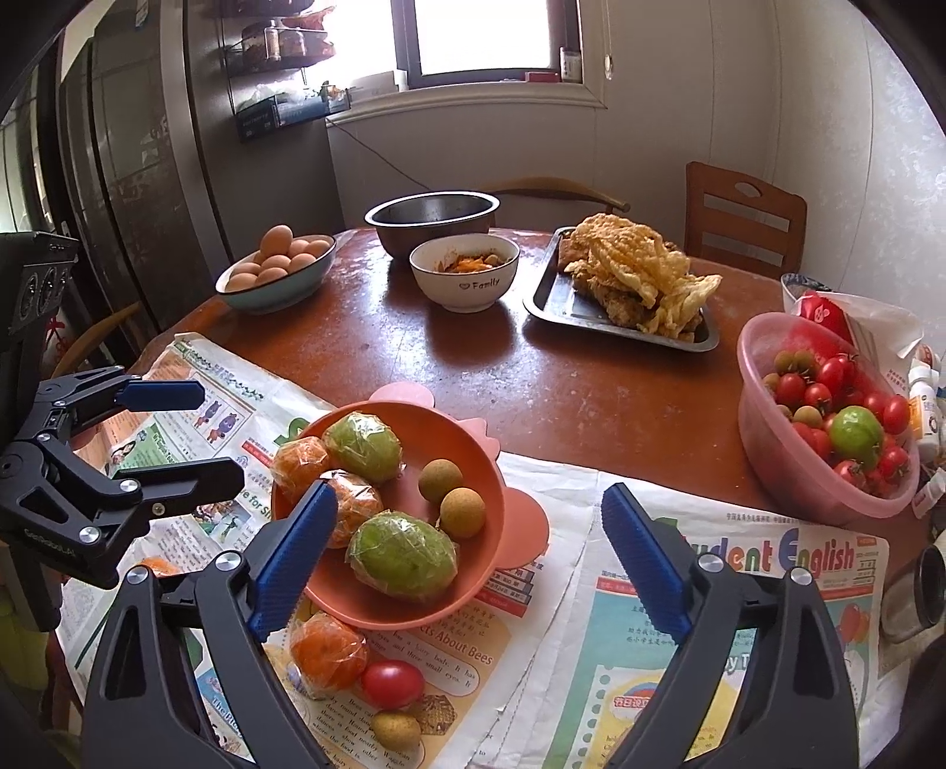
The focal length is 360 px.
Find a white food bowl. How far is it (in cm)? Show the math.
Position in the image: (467, 290)
Edges: (415, 280), (516, 267)
Apparent size = √((516 - 415)² + (280 - 267)²) = 102 px
True size ≈ 10.0 cm
Distance = focal length · true size / apparent size = 360 · 10.0 / 102 = 35.3 cm
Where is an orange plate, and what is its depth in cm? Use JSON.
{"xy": [456, 429], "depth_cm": 23.0}
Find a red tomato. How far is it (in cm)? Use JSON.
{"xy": [392, 683], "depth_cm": 12.2}
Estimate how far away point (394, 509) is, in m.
0.21
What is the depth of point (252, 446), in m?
0.25
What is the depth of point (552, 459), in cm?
23.9
